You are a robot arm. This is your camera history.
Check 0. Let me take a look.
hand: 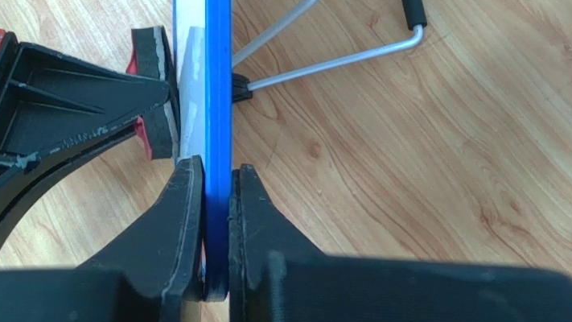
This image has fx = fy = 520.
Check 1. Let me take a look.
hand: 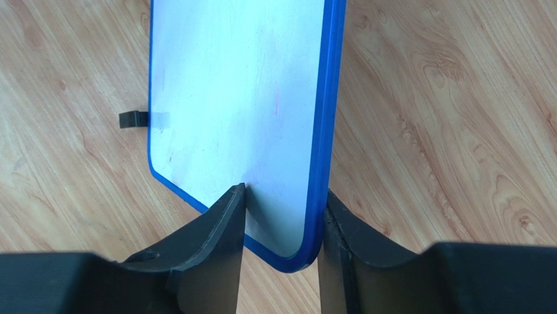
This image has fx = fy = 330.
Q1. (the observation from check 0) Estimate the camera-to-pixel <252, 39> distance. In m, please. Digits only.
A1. 0.328

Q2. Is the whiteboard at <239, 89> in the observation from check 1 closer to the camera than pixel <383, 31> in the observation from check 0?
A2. Yes

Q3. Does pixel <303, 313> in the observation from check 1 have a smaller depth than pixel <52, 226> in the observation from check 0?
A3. Yes

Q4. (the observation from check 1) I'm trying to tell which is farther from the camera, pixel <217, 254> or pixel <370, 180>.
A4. pixel <370, 180>

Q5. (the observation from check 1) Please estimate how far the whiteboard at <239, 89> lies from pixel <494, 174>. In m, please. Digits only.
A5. 0.260

